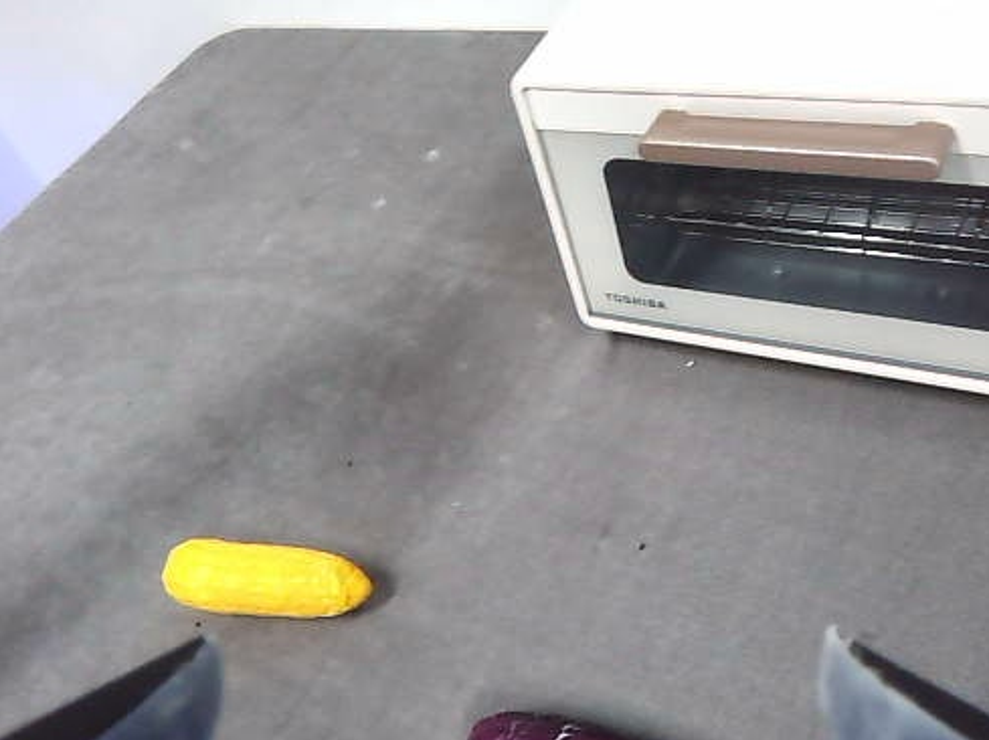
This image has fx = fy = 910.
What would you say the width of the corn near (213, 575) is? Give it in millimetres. 41 millimetres
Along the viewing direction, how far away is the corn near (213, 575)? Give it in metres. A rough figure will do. 0.53 metres, roughly.
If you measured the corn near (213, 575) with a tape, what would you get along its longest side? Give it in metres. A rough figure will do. My estimate is 0.13 metres.
